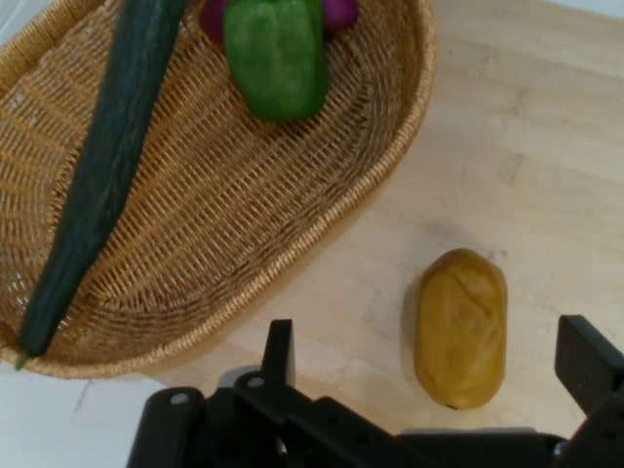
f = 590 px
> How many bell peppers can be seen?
Just one
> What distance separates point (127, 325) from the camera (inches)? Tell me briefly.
Somewhere near 16.0 inches.
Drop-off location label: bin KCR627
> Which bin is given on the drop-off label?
The label gives bin KCR627.
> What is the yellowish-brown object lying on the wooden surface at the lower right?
It looks like a potato.
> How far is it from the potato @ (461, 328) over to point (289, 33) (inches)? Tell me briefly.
They're about 7.9 inches apart.
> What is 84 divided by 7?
Twelve
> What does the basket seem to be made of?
Woven wicker
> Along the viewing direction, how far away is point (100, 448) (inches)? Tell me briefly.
Maybe 15.6 inches.
